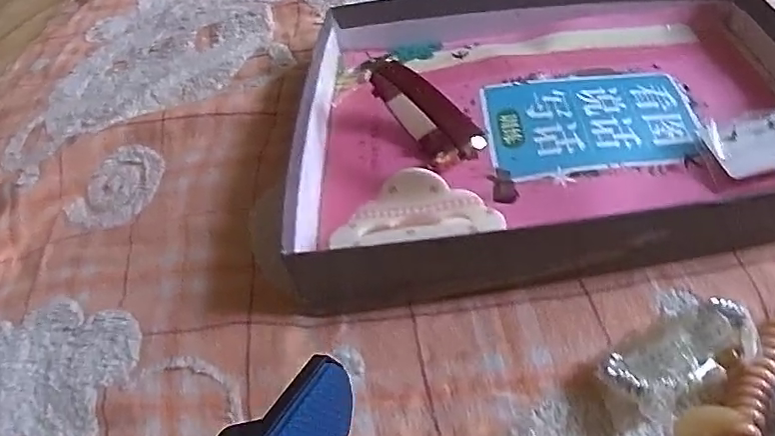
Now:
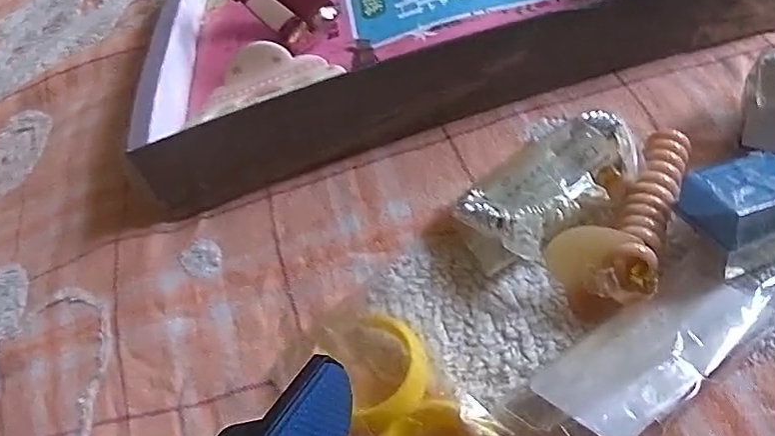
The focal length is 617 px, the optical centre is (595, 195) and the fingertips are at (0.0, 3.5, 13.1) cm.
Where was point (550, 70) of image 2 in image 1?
[682, 246]
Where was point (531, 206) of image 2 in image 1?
[666, 379]
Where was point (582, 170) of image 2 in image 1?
[707, 349]
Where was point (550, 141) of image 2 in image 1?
[684, 321]
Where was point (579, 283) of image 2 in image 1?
out of view
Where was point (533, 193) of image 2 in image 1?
[667, 367]
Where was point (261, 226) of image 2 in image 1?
[406, 345]
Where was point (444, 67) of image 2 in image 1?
[593, 236]
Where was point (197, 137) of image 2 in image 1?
[357, 256]
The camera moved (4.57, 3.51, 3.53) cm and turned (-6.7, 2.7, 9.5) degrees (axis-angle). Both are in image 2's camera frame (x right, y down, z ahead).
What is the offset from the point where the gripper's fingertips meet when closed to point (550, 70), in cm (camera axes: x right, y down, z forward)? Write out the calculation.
In image 1: (682, 246)
Lens distortion: small
Without the rotation = (682, 246) rotated by (6.7, -2.7, -9.5) degrees = (654, 161)
Shift in x = 654 - 550 = 104 px
Pixels from centre = 654 - 595 = 59 px
Depth = (focal length * move right - pixels from centre * move ahead) / shift = (617 * 4.57 - 59 * 3.53) / 104 = (2819.69 - 208.27) / 104 = 2611.42 / 104 = 25.1 cm
Right of the camera = (x - centre x) * depth / focal length = (550 - 595) * 25.1 / 617 = -1.8 cm
Down from the camera = (y - centre y) * depth / focal length = (70 - 195) * 25.1 / 617 = -5.1 cm
From the fingertips = (right, down, depth) - fingertips = (-1.8, -5.1, 25.1) - (0.0, 3.5, 13.1) = (-1.8, -8.6, 12.0) cm
Between the fingers? no
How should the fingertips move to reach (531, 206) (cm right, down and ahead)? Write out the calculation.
In image 1: (666, 379)
Lens distortion: small
Without the rotation = (666, 379) rotated by (6.7, -2.7, -9.5) degrees = (658, 291)
Shift in x = 658 - 531 = 127 px
Pixels from centre = 658 - 595 = 63 px
Depth = (focal length * move right - pixels from centre * move ahead) / shift = (617 * 4.57 - 63 * 3.53) / 127 = (2819.69 - 222.39) / 127 = 2597.3 / 127 = 20.5 cm
Right of the camera = (x - centre x) * depth / focal length = (531 - 595) * 20.5 / 617 = -2.1 cm
Down from the camera = (y - centre y) * depth / focal length = (206 - 195) * 20.5 / 617 = 0.4 cm
From the fingertips = (right, down, depth) - fingertips = (-2.1, 0.4, 20.5) - (0.0, 3.5, 13.1) = (-2.1, -3.1, 7.4) cm
Between the fingers? no
